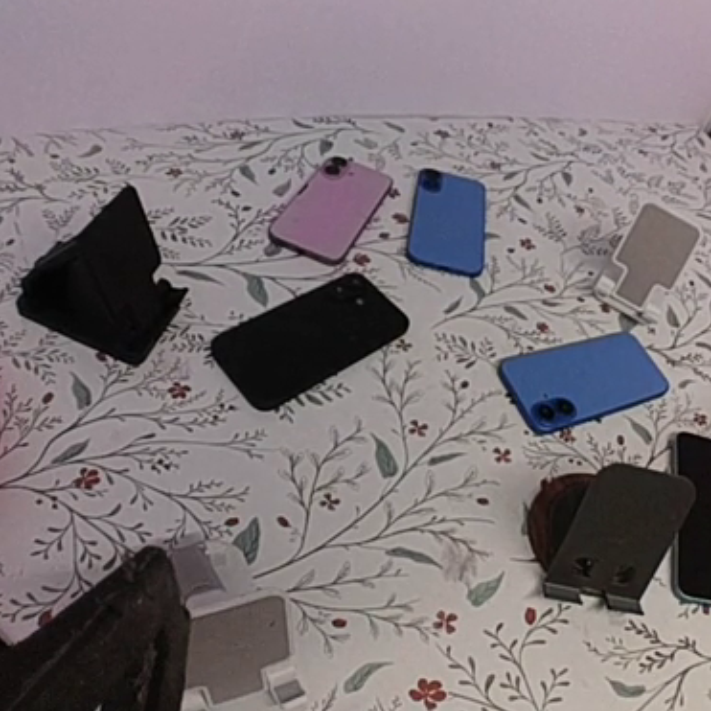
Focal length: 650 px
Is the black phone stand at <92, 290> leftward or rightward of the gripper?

left

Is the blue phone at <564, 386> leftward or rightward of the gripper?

right

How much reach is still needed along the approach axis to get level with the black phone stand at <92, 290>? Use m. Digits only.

0.264

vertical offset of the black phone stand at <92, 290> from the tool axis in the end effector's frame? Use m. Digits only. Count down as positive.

0.089

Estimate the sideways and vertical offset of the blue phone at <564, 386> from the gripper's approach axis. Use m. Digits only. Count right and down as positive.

(0.087, 0.218)

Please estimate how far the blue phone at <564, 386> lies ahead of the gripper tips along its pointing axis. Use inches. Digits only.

13.7

